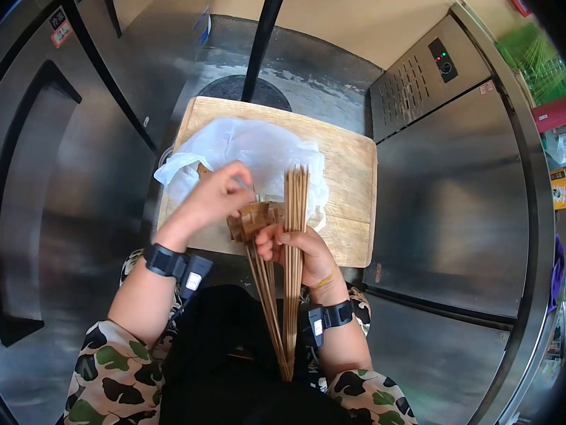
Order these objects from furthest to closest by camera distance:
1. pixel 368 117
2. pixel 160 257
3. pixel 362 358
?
pixel 368 117 > pixel 362 358 > pixel 160 257

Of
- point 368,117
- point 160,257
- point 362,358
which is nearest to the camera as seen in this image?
point 160,257

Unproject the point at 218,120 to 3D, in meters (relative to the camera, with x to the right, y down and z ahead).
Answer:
(-0.125, -0.183, 0.393)

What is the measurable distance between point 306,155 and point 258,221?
14.6 cm

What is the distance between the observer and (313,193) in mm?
401

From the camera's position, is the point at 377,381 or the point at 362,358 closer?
the point at 377,381

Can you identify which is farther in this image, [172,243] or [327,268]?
[327,268]

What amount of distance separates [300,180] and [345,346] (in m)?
0.27

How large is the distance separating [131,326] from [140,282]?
61mm

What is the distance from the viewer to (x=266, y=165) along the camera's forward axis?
0.36 m

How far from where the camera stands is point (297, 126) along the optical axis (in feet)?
1.59

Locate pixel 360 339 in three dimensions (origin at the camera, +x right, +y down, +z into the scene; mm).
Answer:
(129, 204, 294)

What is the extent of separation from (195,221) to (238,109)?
30.8 centimetres

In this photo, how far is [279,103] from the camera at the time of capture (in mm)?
848

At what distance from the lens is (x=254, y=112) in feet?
1.50

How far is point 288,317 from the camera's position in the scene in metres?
0.32

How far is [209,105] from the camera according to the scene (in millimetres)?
429

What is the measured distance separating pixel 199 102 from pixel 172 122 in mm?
246

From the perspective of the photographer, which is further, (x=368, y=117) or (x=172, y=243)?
(x=368, y=117)

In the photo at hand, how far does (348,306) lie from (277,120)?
0.41 m

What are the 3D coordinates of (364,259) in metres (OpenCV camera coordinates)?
(0.201, 0.114, 0.498)

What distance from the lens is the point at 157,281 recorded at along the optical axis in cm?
23.3

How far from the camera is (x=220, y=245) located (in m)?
0.41
